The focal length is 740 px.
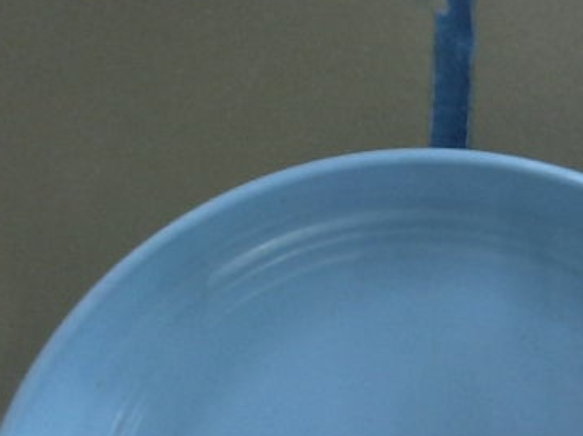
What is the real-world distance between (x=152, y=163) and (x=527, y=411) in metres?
0.109

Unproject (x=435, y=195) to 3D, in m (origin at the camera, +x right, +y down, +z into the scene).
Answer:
(0.031, -0.005, 0.160)

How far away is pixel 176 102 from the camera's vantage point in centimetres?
19.1

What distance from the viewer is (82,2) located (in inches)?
7.75

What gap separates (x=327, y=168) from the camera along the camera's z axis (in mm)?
155

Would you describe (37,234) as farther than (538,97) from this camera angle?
Yes

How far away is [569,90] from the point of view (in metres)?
0.172

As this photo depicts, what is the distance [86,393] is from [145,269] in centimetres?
3.3

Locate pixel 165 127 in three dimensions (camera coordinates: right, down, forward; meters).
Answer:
(-0.032, -0.023, 0.191)

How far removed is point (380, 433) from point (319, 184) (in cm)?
6.2

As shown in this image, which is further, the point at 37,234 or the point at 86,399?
the point at 37,234

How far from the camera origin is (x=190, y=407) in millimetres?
180

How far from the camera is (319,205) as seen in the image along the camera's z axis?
0.533ft

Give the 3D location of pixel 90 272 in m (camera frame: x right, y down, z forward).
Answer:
(-0.051, 0.014, 0.193)

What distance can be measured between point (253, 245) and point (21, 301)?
69 mm

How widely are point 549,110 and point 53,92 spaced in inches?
4.93

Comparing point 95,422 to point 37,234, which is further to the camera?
point 37,234

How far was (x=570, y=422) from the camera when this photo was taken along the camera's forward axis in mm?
167

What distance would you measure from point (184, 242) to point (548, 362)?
8.7cm

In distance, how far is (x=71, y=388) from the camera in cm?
17.0

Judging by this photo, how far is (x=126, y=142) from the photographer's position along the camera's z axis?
0.193 meters
